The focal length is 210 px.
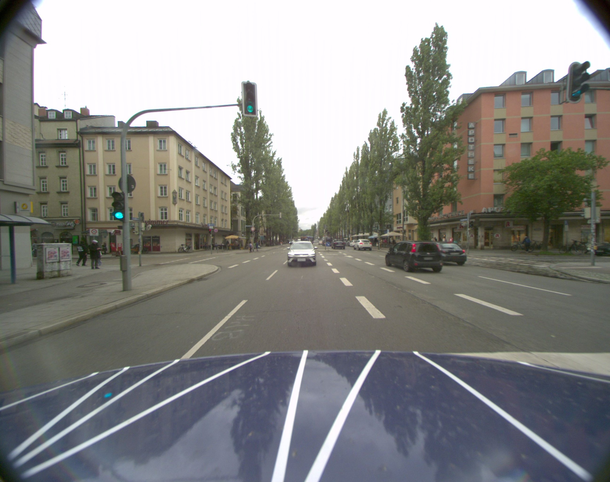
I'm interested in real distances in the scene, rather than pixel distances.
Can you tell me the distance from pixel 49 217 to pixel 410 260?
43.3 metres

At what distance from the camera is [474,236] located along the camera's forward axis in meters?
27.1

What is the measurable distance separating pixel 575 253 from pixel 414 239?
22546mm

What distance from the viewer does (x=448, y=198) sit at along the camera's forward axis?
2442 centimetres

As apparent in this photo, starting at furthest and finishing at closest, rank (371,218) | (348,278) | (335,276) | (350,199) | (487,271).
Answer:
(350,199), (371,218), (487,271), (335,276), (348,278)

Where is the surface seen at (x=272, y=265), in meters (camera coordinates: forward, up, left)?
(14.57, -1.53, 2.32)

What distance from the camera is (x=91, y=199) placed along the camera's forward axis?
2820 centimetres

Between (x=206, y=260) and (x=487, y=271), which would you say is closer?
(x=487, y=271)

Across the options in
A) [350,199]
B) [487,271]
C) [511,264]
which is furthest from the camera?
[350,199]

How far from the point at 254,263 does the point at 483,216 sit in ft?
82.2

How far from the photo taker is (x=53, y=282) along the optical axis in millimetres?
9343

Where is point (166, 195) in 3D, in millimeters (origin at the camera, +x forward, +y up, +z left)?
(32502, 7205, 21223)

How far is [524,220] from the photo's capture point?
23.7 m

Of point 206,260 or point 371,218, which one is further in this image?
point 371,218

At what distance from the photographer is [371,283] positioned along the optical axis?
8.07 meters

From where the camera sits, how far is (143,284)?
8.68 m

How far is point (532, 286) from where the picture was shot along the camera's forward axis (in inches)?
297

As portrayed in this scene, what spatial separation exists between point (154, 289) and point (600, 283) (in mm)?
16029

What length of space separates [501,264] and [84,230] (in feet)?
145

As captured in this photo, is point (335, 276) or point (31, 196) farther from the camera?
point (31, 196)

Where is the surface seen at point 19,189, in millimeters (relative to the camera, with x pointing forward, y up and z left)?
(12962, 3276, 17341)

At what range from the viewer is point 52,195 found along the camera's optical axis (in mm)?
28217

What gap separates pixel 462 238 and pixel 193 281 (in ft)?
106
